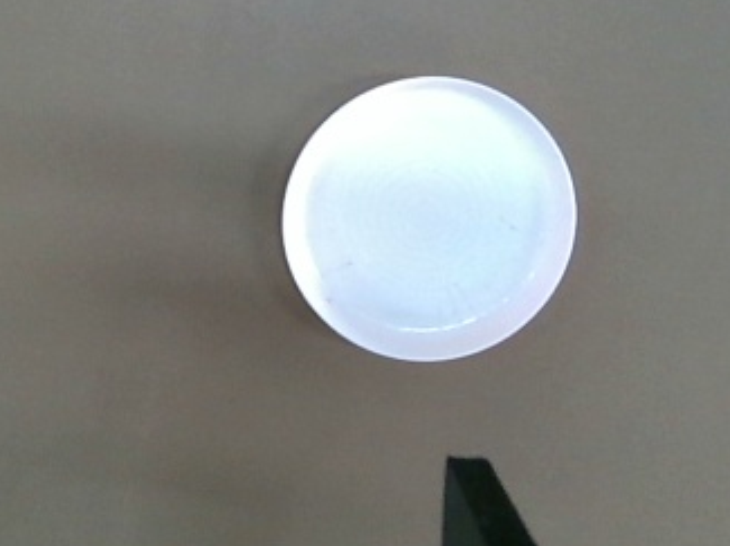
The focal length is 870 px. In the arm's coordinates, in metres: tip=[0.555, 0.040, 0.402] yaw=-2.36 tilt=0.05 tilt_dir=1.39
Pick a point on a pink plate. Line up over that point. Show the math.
Pink plate: at (430, 219)
Where the gripper would land: (257, 163)
Gap right in the picture ≈ 0.111 m
Gap up in the picture ≈ -0.037 m
Picture right, in the arm's axes = (cos(yaw), sin(yaw)) = (cos(-2.36), sin(-2.36)) = (-0.710, -0.704)
Picture up, in the arm's axes = (-sin(yaw), cos(yaw)) = (0.704, -0.710)
Move = gap right × picture right + gap up × picture up = 0.111 × (-0.710, -0.704) + (-0.037) × (0.704, -0.710) = (-0.105, -0.052) m
Goal = tip + move = (0.555, 0.040) + (-0.105, -0.052) = (0.450, -0.012) m
Length of the move = √((-0.105)² + (-0.052)²) = 0.117 m
Lined up already (within 0.02 m)? 0.117 ≥ 0.02, so no
